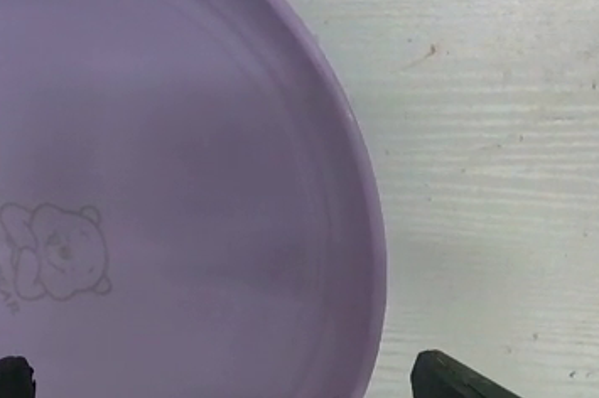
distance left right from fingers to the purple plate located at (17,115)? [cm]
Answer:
Left 5.9 cm
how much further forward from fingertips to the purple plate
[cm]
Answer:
7.8 cm
